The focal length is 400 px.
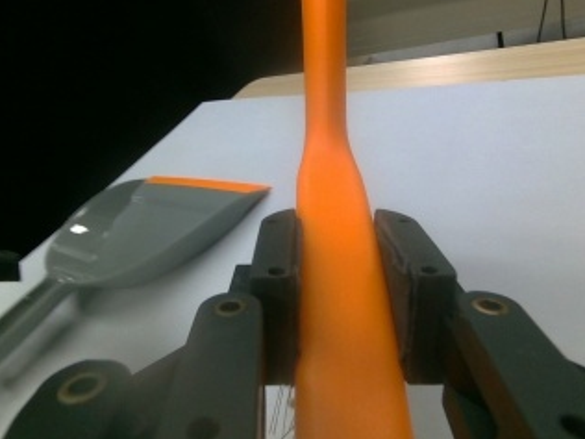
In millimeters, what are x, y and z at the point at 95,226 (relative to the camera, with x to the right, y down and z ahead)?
(-188, 7, 386)

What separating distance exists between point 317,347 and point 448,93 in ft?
1.019

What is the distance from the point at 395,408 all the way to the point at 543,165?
21.9cm

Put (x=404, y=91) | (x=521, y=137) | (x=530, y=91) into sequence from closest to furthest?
(x=521, y=137), (x=530, y=91), (x=404, y=91)

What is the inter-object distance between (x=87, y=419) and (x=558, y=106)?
0.312 meters

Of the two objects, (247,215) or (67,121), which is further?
(67,121)

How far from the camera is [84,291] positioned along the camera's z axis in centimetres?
33.5

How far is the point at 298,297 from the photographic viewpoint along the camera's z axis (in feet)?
0.267

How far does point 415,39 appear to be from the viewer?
4.627 feet

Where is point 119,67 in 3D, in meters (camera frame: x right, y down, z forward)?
(-0.400, -0.351, 0.932)

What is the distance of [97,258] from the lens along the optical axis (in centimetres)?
35.3

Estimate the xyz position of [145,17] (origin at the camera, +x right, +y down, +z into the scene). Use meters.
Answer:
(-0.356, -0.490, 0.975)

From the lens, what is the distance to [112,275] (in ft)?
0.935

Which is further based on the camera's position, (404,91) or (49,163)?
(49,163)

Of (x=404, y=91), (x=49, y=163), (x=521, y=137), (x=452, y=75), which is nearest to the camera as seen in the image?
(x=521, y=137)

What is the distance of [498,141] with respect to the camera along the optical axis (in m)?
0.264

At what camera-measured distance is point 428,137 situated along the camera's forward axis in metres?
0.298

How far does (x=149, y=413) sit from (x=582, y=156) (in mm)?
259

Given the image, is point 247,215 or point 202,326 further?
point 247,215

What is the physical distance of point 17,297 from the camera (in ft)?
1.238

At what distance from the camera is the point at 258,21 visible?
1197 mm

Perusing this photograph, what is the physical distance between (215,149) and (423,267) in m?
0.389

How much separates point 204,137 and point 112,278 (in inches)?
9.24
